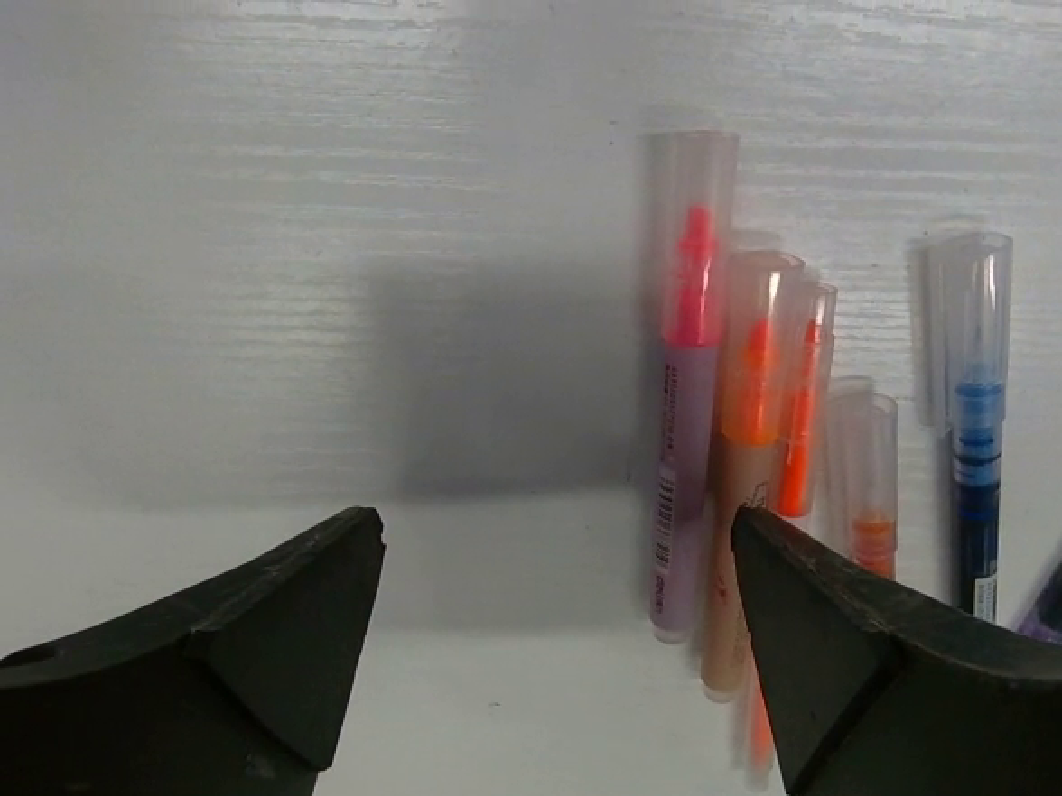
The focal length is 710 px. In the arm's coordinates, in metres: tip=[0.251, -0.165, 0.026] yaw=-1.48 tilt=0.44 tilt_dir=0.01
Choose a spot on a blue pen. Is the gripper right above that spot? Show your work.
Blue pen: pixel (974, 453)
Going straight down, the gripper lands at: (555, 483)
Error right in the picture ~ 0.093 m
Error up in the picture ~ 0.009 m
Picture right, in the arm's axes = (cos(yaw), sin(yaw)) = (cos(-1.48), sin(-1.48)) = (0.091, -0.996)
Picture up, in the arm's axes = (-sin(yaw), cos(yaw)) = (0.996, 0.091)
Move = error right * picture right + error up * picture up = 0.093 * (0.091, -0.996) + 0.009 * (0.996, 0.091) = (0.017, -0.092) m
Target = tip + move = (0.251, -0.165) + (0.017, -0.092) = (0.268, -0.257) m
Distance to move = sqrt(0.017**2 + (-0.092)**2) = 0.094 m
Lined up (within 0.02 m)? 0.094 >= 0.02, so no
